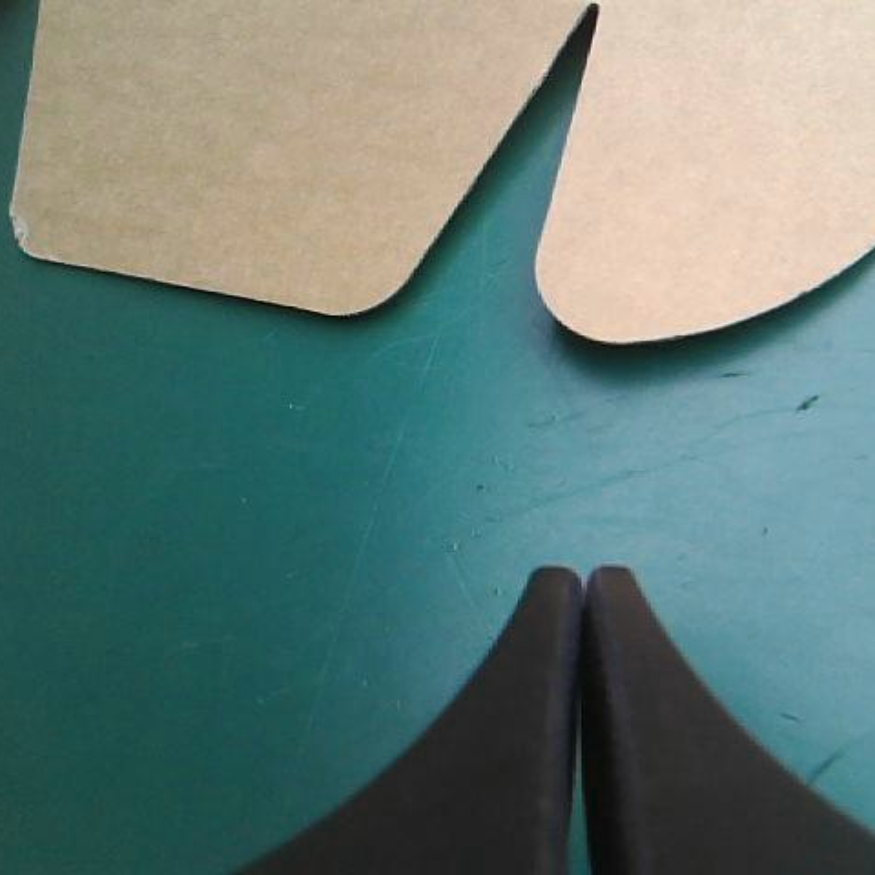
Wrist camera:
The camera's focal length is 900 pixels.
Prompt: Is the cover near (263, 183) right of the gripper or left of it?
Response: left

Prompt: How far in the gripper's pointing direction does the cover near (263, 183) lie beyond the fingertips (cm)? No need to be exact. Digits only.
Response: 15

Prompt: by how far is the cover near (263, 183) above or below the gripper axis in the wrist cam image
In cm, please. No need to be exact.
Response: 4 up

